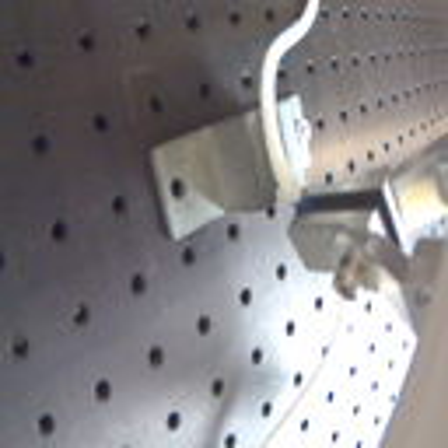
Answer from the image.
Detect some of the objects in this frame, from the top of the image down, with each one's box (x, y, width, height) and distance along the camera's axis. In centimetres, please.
white cable: [259, 0, 59, 203]; 14.6 cm
metal angle bracket: [150, 94, 162, 148]; 15.7 cm

